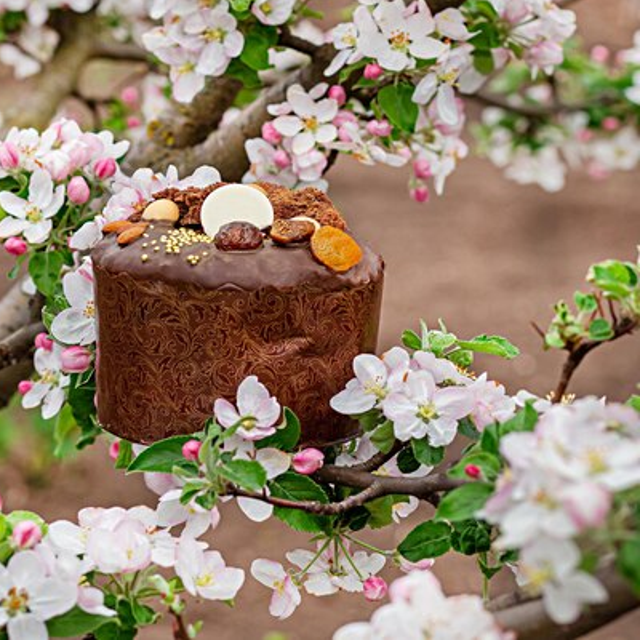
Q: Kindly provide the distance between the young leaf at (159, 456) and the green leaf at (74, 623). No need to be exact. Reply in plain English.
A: That's roughly 9cm.
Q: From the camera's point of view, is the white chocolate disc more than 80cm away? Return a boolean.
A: True
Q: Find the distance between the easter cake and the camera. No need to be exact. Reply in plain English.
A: It's roughly 104cm from the lens.
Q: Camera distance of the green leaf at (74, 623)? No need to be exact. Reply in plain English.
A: Somewhere near 100cm.
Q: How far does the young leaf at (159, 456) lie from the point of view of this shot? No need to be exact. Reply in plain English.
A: 104cm or so.
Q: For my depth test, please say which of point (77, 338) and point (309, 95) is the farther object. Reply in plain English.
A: Point (309, 95) is further.
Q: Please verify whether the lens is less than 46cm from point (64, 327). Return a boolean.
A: False
